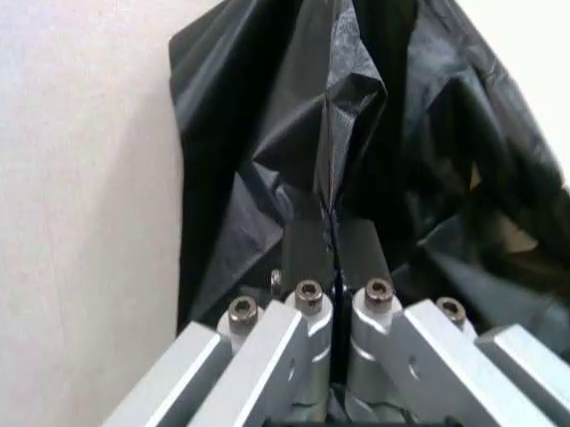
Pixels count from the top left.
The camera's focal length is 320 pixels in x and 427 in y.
Give me the depth of pixel (31, 249). Approx. 0.232 m
Give me the depth of pixel (210, 106). Approx. 0.199 m
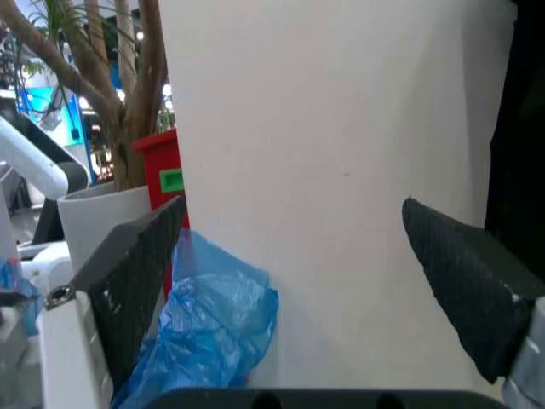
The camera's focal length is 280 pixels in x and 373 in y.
Give me the depth of pixel (295, 312). Approx. 0.478 m
Give me the depth of pixel (192, 359). Approx. 0.370 m
